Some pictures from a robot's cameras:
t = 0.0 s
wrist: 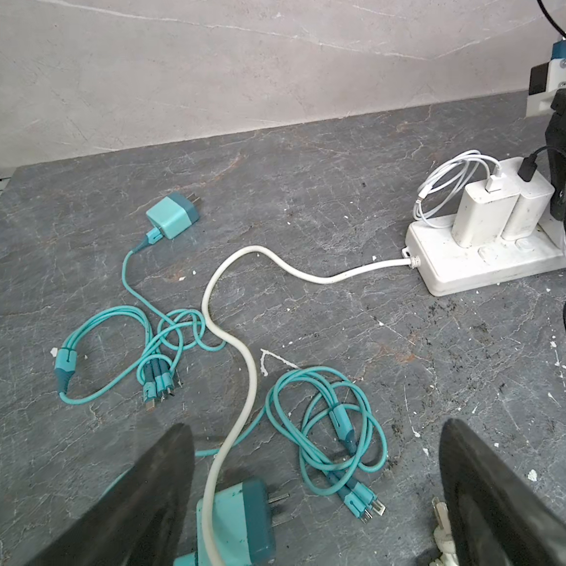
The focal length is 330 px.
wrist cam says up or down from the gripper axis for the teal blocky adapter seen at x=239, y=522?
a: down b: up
a
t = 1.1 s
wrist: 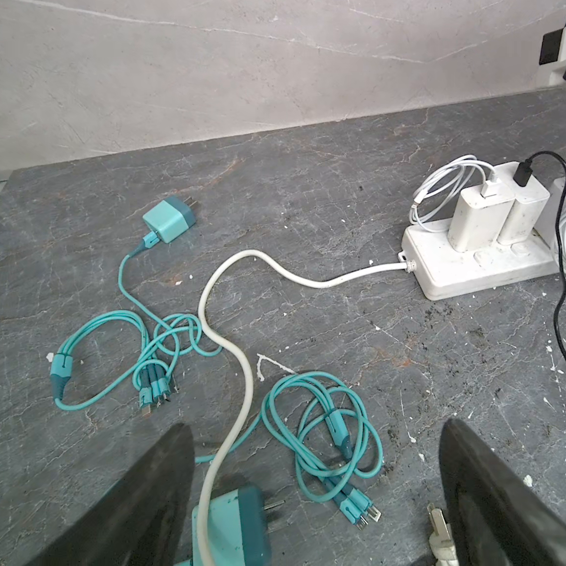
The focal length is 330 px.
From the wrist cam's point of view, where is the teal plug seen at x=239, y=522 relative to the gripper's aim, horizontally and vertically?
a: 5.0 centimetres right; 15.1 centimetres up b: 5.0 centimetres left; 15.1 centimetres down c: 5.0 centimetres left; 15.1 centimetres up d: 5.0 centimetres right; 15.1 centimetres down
b
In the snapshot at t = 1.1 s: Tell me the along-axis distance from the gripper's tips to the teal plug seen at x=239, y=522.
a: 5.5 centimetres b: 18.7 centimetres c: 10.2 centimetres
a
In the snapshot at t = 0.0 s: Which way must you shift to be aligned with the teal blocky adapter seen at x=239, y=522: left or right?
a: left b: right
a
